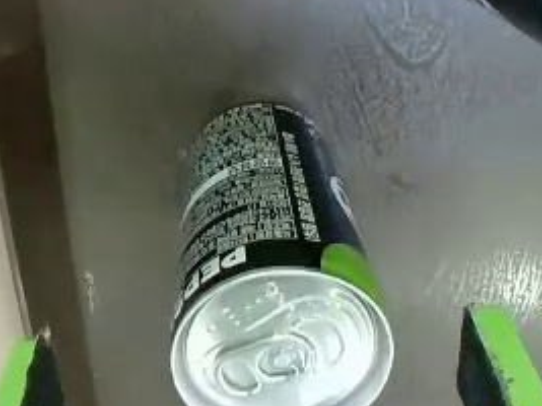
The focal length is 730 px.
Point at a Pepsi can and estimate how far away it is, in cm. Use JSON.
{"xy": [279, 275], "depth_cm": 15.5}
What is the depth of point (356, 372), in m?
0.166
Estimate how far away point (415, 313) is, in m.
0.310
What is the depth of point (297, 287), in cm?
15.6
